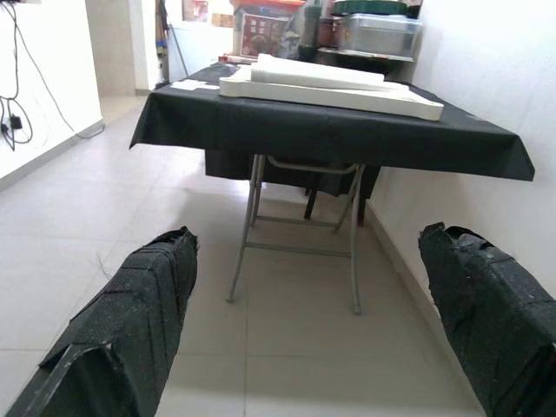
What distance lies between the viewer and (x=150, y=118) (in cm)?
74.1

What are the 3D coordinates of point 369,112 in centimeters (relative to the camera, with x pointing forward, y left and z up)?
(81.8, -21.1, 21.6)

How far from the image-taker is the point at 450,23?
116.6 cm

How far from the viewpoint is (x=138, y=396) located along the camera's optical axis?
0.07 meters

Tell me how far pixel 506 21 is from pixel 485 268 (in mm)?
1110

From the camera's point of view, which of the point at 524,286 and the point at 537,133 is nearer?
the point at 524,286

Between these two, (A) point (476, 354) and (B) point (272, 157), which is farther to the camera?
(B) point (272, 157)

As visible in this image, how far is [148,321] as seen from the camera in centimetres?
7.2

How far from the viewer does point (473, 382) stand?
0.261ft

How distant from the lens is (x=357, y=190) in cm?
126.0

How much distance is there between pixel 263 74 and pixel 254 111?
123mm

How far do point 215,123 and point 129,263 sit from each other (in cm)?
70.2

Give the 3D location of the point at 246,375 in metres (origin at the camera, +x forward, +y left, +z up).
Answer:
(0.936, 0.086, -0.451)

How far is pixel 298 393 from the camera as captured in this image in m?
0.91

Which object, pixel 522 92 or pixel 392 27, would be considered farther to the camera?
pixel 392 27

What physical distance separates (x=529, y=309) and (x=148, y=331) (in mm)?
73

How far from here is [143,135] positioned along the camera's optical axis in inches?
28.84
